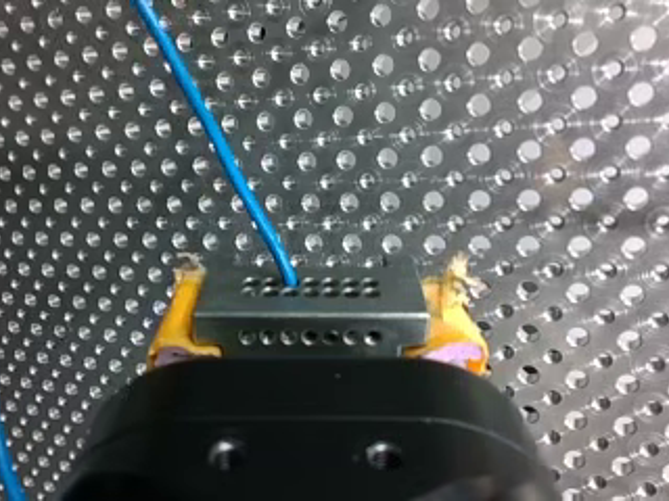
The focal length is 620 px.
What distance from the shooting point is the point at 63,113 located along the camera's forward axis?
1.139 ft

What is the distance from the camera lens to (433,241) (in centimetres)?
28.8

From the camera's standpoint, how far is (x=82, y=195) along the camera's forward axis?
35.8cm

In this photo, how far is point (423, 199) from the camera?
11.21 inches

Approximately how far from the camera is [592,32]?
24.4cm

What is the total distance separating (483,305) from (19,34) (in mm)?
289

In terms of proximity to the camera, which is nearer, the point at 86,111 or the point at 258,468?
the point at 258,468

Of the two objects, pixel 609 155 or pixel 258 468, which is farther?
pixel 609 155

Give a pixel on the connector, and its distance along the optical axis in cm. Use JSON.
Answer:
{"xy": [306, 314], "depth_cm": 11.2}

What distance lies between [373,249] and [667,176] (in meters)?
0.124

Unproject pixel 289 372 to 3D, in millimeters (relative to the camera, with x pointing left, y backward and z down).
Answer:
(6, -85, 17)

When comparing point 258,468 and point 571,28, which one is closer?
point 258,468

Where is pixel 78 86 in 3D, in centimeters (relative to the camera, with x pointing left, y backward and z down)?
(14.0, -33.9, -9.0)

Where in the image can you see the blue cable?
(212, 126)

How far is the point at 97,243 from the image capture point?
36.7 cm

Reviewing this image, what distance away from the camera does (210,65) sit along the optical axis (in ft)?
1.019

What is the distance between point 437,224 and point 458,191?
18 mm

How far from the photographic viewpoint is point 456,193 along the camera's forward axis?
278 millimetres
